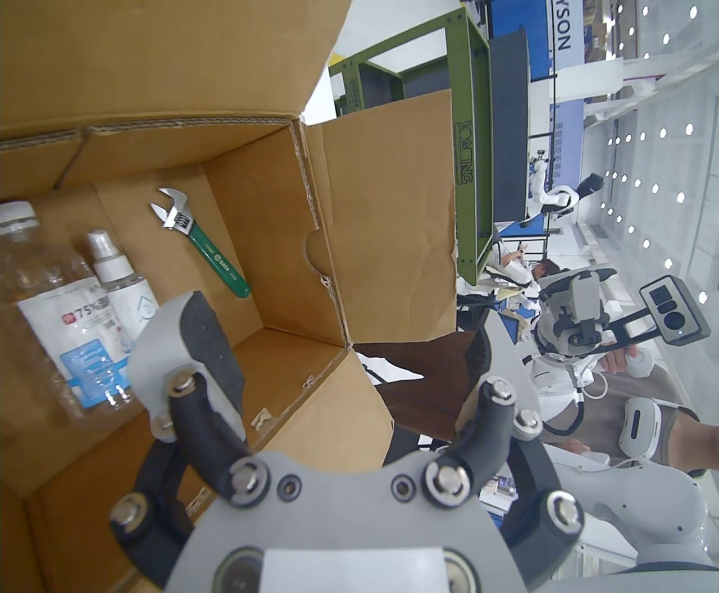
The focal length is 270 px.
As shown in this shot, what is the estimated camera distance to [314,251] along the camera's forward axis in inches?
10.88

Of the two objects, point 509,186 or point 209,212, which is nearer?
point 209,212

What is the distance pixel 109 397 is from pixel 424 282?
290 mm

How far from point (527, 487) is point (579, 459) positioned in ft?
1.854

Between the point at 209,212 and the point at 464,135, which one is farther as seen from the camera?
the point at 464,135

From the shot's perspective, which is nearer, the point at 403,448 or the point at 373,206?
the point at 373,206

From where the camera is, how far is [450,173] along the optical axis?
21.9cm

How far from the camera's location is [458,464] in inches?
2.38

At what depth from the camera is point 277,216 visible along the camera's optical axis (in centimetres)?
28.0

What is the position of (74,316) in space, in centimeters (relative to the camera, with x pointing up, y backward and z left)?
(-1.3, -18.3, 20.0)

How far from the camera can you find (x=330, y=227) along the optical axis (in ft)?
0.872

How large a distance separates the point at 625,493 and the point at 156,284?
69.0 cm

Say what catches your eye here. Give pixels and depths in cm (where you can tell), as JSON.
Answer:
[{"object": "small spray bottle", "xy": [121, 276], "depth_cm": 23.0}, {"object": "clear bottle", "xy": [51, 315]}, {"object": "green-handled wrench", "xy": [199, 247], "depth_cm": 30.6}]

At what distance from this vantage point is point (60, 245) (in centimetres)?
21.2

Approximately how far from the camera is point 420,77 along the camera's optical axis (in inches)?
39.56

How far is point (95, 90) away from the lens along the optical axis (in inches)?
4.08

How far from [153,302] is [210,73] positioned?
203mm

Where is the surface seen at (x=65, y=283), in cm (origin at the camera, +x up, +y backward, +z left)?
(1.1, -18.3, 20.8)
